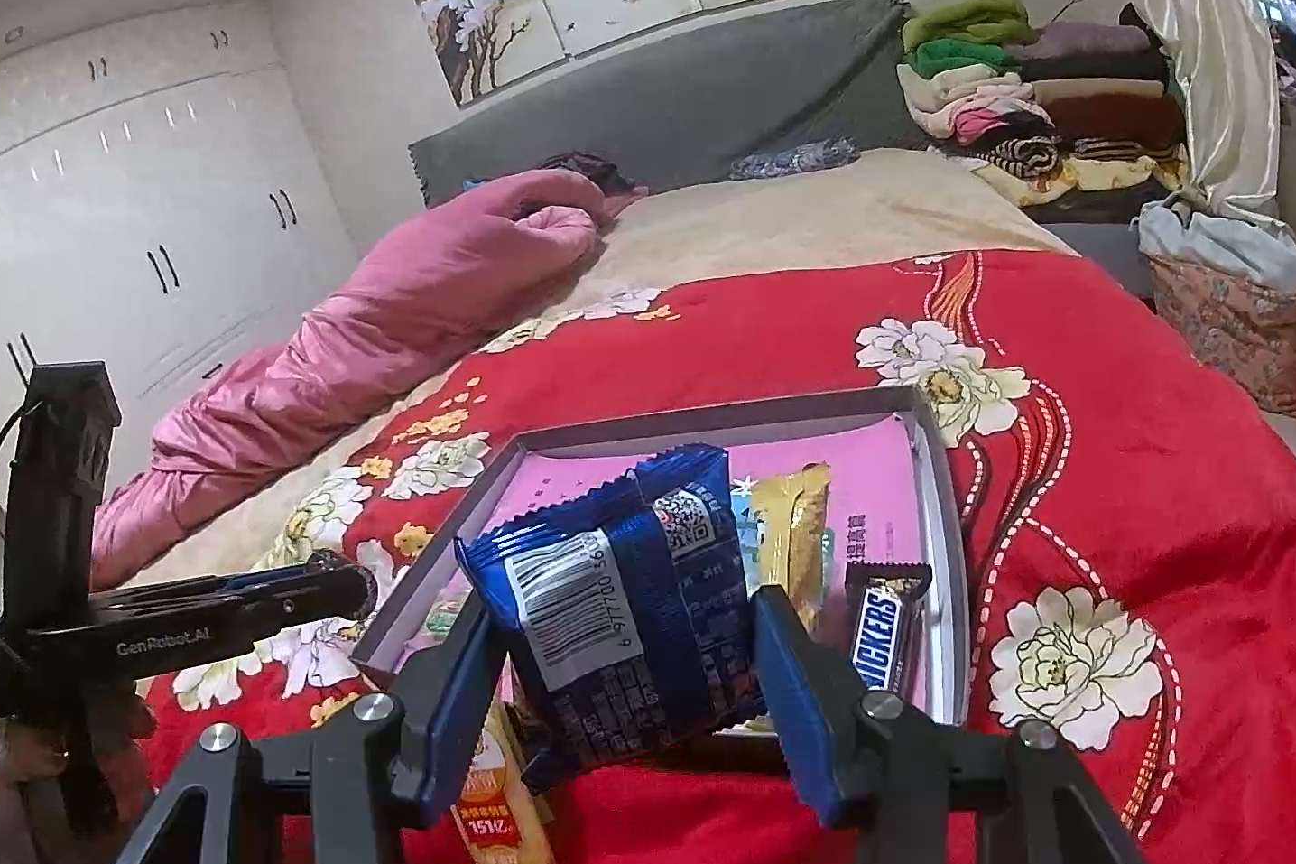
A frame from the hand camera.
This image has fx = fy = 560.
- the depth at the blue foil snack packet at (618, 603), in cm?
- 10.5 cm
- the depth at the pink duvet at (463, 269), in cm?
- 82.3 cm
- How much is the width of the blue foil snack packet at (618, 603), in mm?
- 50 mm
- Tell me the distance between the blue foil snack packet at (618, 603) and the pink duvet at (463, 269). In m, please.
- 0.831 m
